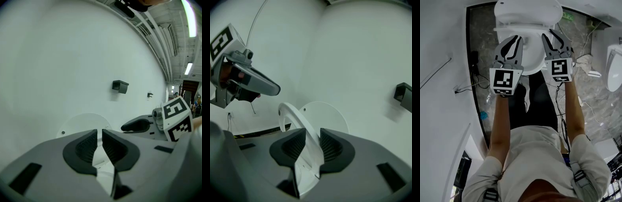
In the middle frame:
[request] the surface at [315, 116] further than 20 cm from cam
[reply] Yes
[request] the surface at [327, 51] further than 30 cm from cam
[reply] Yes
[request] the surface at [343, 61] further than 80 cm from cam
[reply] No
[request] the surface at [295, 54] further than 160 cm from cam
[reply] No
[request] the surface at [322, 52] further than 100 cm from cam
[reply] No
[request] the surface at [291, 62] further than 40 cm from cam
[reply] Yes
